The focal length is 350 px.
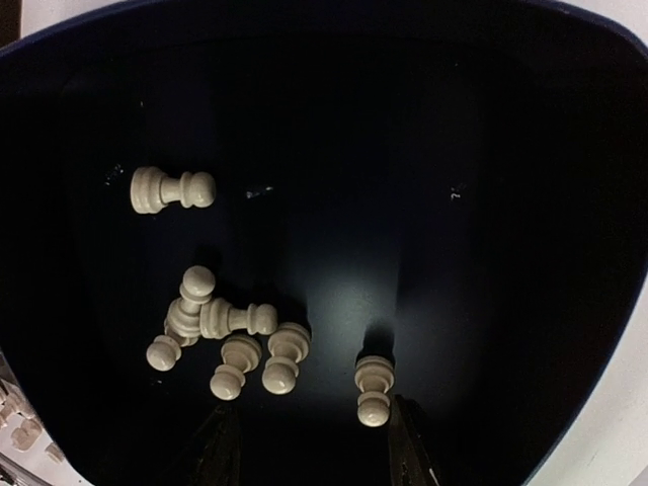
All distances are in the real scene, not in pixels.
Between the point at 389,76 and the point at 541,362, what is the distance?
0.10 meters

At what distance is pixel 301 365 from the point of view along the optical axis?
13.7cm

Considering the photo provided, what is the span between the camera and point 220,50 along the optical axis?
95 millimetres

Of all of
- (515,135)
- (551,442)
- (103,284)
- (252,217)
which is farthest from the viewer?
(103,284)

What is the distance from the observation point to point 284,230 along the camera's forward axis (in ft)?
0.38

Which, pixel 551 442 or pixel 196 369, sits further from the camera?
pixel 196 369

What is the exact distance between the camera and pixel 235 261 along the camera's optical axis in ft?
0.40

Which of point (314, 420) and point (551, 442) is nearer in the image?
point (551, 442)

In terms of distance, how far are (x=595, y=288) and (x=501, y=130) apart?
5.6 centimetres

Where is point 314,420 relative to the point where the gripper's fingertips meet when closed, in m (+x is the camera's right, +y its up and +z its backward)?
(0.000, -0.031, -0.056)

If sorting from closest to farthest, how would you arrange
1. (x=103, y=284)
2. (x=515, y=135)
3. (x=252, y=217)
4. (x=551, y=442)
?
(x=551, y=442) < (x=515, y=135) < (x=252, y=217) < (x=103, y=284)

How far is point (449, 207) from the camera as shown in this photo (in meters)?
0.10

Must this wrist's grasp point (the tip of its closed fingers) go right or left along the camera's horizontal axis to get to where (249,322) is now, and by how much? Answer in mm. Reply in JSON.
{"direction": "left", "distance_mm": 23}

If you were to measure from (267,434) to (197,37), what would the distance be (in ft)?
0.57

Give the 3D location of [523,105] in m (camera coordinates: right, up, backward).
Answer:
(0.064, 0.042, -0.088)

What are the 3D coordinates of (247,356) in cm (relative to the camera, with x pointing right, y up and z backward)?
(-2.7, -4.4, -12.8)

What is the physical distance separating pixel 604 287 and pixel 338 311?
8.8 cm

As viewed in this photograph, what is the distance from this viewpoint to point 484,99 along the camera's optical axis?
9.1 centimetres

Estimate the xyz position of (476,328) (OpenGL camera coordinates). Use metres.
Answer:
(0.061, -0.032, -0.120)

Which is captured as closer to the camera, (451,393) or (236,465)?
(236,465)

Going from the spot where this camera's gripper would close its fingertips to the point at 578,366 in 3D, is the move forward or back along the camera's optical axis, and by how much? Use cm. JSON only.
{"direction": "back", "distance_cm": 3.0}

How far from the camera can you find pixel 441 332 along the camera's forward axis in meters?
0.12

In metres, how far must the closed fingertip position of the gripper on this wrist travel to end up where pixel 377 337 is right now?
0.04

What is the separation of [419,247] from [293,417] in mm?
101

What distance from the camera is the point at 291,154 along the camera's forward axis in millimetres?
106

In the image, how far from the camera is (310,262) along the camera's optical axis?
11.9 cm

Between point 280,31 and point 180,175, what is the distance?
0.06 meters
